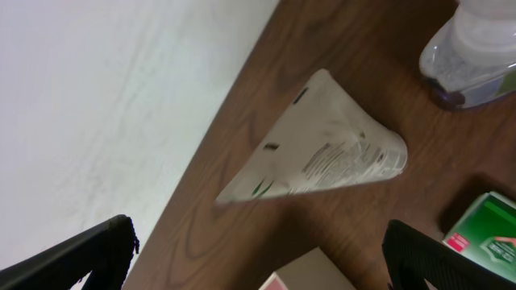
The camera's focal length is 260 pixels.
Query: Is it true that the part of the green soap box seen at column 480, row 237 is anywhere but the right half of the image?
1: no 2: yes
Result: 1
Query: A card covers exactly one half of the image, right or left. Which half must it be if the part of the green soap box seen at column 480, row 237 is showing?
1: left 2: right
Result: 1
